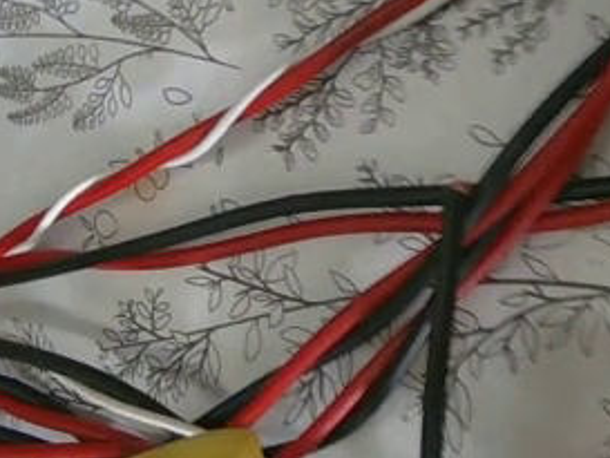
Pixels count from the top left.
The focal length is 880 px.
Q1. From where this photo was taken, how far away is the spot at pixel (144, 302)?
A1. 17.4cm

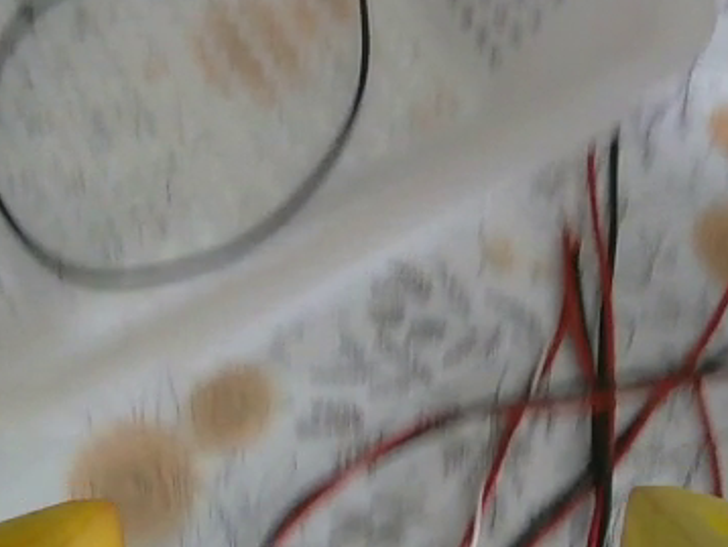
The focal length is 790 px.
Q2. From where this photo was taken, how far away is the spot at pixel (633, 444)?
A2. 30.7cm

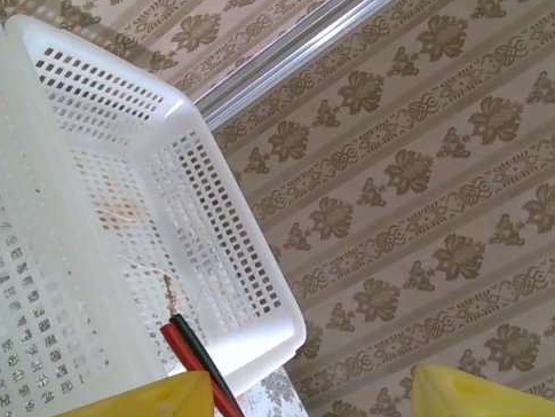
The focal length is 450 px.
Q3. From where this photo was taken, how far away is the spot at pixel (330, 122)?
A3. 68.9cm

